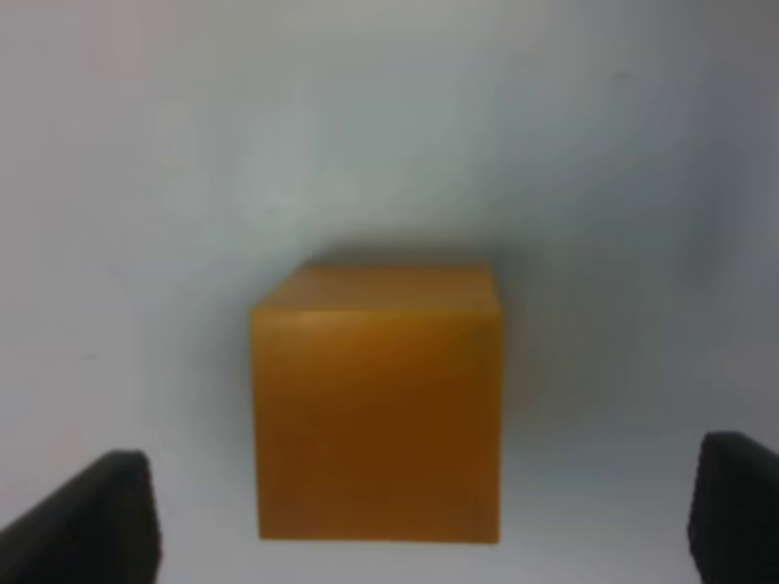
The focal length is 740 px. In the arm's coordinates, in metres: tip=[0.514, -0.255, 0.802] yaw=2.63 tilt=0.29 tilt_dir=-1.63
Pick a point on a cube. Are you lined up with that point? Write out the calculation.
Cube: at (379, 403)
Spot straight below the gripper: (407, 477)
Error right in the image ≈ -0.005 m
Error up in the image ≈ 0.012 m
Image right, in the arm's axes = (cos(yaw), sin(yaw)) = (cos(2.63), sin(2.63)) = (-0.872, 0.490)
Image up, in the arm's axes = (-sin(yaw), cos(yaw)) = (-0.490, -0.872)
Move = error right × image right + error up × image up = -0.005 × (-0.872, 0.490) + 0.012 × (-0.490, -0.872) = (-0.002, -0.013) m
Target = tip + move = (0.514, -0.255) + (-0.002, -0.013) = (0.512, -0.268) m
Length of the move = √((-0.002)² + (-0.013)²) = 0.013 m
Lined up (within 0.02 m)? 0.013 < 0.02, so yes
